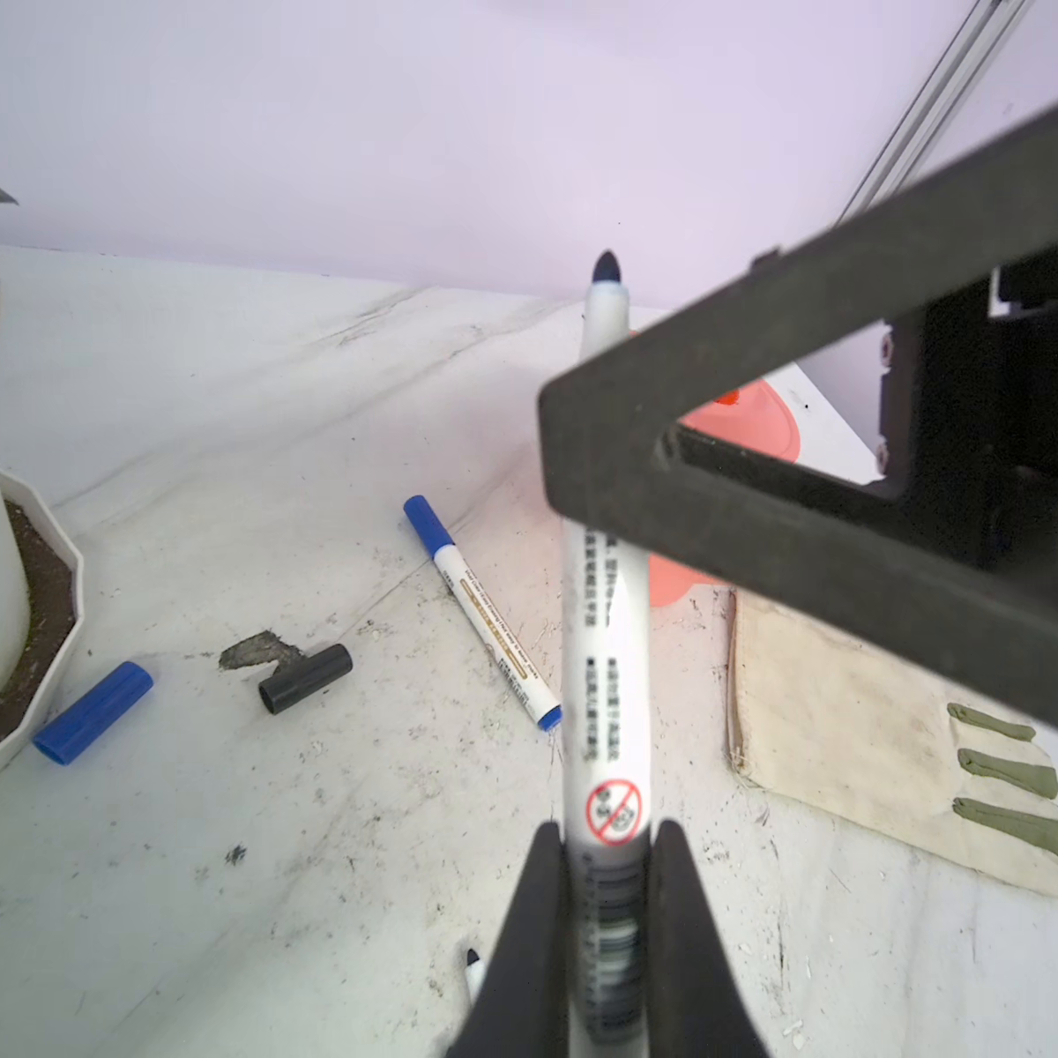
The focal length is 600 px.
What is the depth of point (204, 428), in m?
0.31
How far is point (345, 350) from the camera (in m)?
0.39
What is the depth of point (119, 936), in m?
0.19
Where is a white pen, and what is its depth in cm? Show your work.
Location: (603, 642)
Opposite edges: (564, 782), (649, 782)
Size in pixels = 649 - 564 = 85 px
Actual size ≈ 1.2 cm
Depth = focal length × actual size / size in pixels = 600 × 1.2 / 85 = 8.5 cm
